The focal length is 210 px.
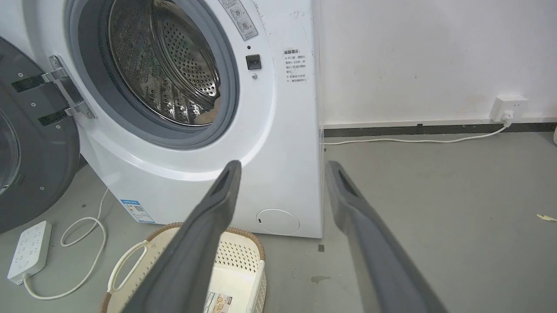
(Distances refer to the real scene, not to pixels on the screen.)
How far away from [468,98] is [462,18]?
28.7 cm

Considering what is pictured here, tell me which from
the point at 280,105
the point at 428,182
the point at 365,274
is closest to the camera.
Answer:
the point at 365,274

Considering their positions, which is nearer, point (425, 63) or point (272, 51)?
point (272, 51)

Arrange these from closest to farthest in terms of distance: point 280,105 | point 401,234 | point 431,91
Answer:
point 280,105 < point 401,234 < point 431,91

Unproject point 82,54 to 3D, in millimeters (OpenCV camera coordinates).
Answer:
(-369, -189, 392)

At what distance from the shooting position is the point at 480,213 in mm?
569

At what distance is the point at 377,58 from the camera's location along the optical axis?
75.4cm

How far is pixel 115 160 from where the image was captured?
1.719ft

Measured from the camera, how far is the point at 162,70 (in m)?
0.609

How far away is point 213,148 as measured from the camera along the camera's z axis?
18.21 inches

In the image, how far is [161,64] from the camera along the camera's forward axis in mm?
606

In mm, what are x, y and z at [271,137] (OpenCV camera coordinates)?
(-9, -30, 390)

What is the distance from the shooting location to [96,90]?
1.413 ft

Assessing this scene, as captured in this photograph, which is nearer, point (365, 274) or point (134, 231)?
point (365, 274)

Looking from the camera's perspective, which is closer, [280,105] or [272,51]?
[272,51]

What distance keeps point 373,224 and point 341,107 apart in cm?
87.4

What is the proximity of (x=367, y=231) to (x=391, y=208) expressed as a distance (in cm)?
66.1

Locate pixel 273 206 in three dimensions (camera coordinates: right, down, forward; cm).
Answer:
(-0.6, 12.7, 51.0)

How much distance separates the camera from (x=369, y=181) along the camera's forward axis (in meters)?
0.737

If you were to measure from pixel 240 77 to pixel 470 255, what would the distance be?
2.167 feet

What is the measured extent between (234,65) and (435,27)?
715 millimetres

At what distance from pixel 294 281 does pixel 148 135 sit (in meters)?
0.488

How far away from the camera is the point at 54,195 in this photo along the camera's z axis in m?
0.470
